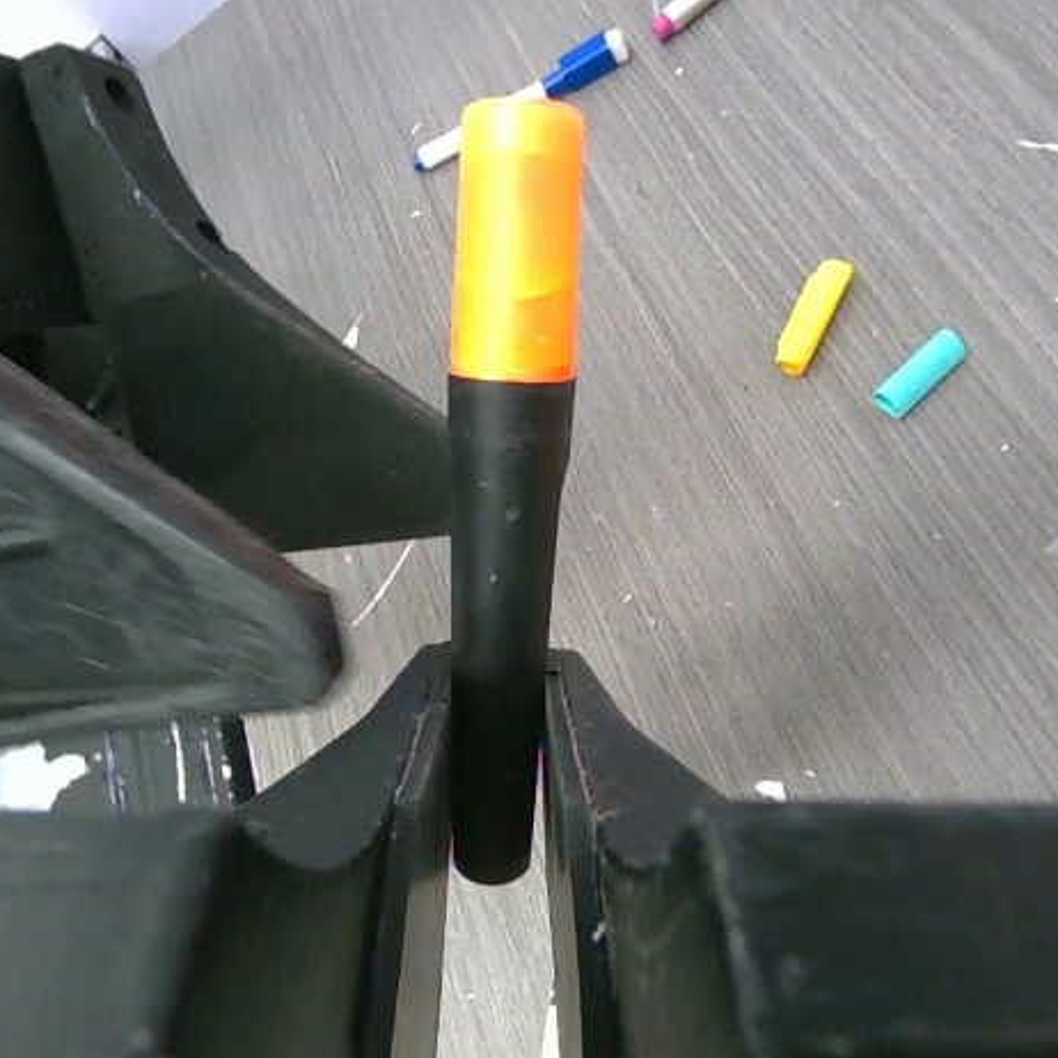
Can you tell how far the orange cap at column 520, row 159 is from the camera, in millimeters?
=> about 102 millimeters
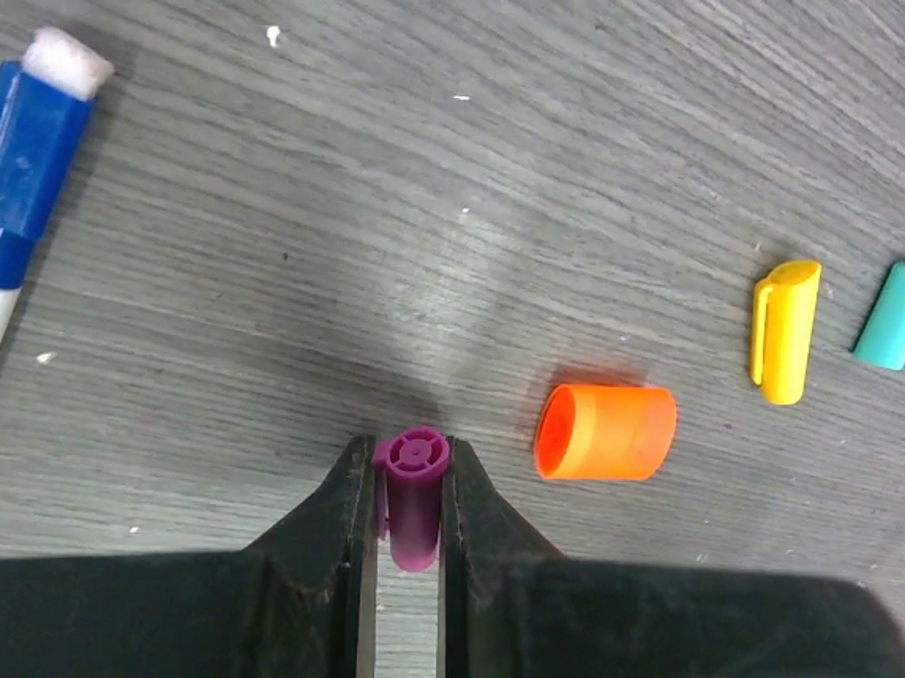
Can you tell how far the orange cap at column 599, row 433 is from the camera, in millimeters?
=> about 152 millimeters
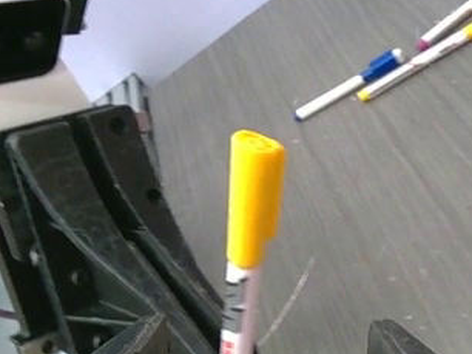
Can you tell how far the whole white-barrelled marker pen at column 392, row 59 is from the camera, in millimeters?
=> about 533 millimeters
